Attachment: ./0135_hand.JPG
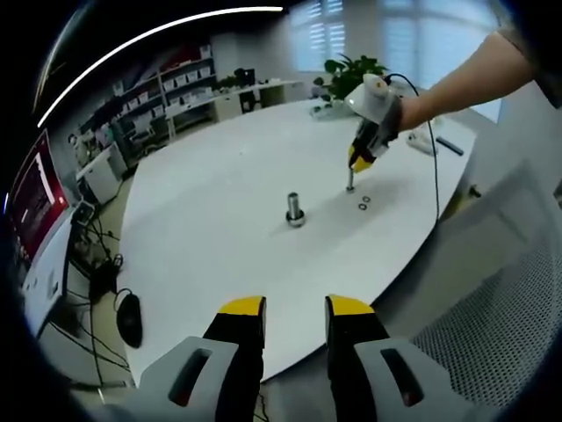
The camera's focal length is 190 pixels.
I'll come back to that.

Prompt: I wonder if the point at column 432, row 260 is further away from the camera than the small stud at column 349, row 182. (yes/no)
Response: No

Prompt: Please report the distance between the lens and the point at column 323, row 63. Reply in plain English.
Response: Looks like 250.0 cm.

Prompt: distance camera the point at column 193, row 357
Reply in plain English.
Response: I'd say 4.8 cm.

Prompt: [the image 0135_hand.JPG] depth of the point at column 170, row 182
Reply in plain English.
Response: The camera is 55.3 cm from the point at column 170, row 182.

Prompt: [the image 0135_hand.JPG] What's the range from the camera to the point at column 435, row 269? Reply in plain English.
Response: 25.7 cm.

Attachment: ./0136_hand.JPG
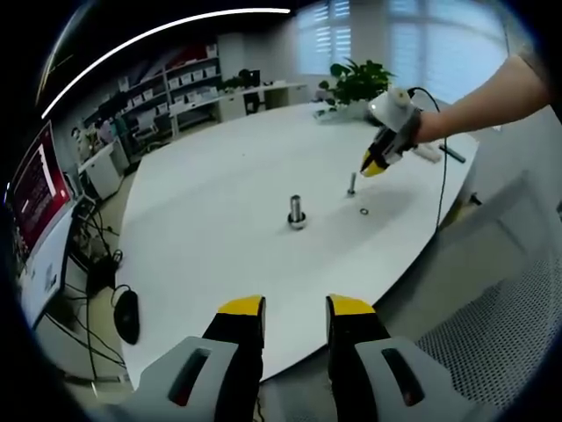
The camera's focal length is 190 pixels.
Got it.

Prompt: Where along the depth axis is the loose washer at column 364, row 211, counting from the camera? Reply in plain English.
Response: 38.8 cm, roughly.

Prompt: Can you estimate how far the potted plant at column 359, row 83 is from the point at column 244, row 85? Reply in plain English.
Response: Straight line: 302.5 cm.

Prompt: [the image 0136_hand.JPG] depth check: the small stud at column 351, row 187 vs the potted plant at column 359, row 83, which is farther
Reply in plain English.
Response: The potted plant lies farther out.

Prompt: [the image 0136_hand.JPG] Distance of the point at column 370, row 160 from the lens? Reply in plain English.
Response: The camera is 36.6 cm from the point at column 370, row 160.

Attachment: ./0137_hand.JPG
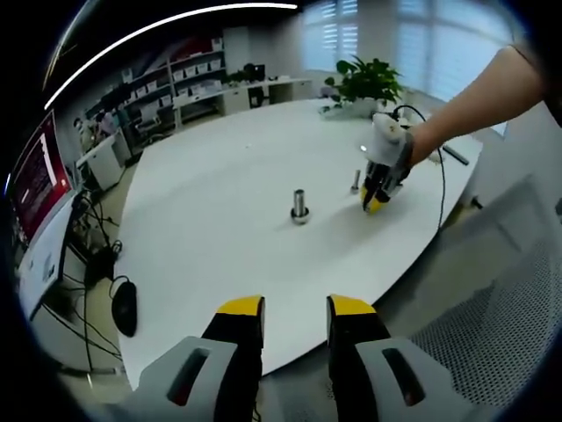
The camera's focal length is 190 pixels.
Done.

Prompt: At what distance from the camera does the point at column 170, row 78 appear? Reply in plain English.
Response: 294.2 cm or so.

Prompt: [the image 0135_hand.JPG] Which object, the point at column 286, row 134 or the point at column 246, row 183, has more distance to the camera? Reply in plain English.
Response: That would be the point at column 286, row 134.

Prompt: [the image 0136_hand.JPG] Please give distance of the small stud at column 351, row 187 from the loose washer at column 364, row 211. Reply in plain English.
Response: My estimate is 6.9 cm.

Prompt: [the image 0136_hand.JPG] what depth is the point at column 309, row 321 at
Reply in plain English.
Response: About 23.8 cm from the camera.

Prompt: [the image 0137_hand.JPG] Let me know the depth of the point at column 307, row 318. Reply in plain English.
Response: Approximately 23.8 cm.

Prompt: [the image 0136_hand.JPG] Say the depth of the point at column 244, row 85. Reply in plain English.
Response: It's about 281.7 cm away.

